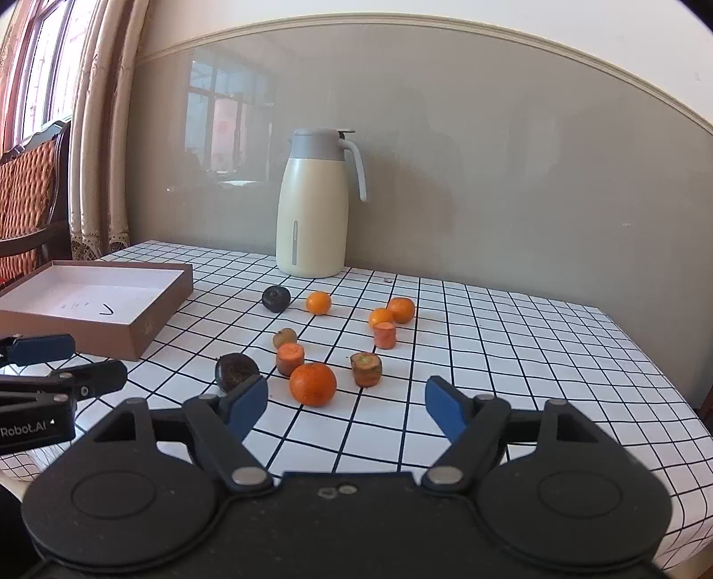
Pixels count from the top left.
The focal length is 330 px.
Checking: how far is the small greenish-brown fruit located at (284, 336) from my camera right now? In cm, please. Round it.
37 centimetres
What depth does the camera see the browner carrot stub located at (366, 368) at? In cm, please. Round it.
32 centimetres
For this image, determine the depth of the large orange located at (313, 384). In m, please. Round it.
0.28 metres
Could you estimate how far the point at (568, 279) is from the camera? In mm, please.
609 millimetres
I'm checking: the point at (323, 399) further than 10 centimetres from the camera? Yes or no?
yes
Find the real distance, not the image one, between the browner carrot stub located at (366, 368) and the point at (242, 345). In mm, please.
154 millimetres
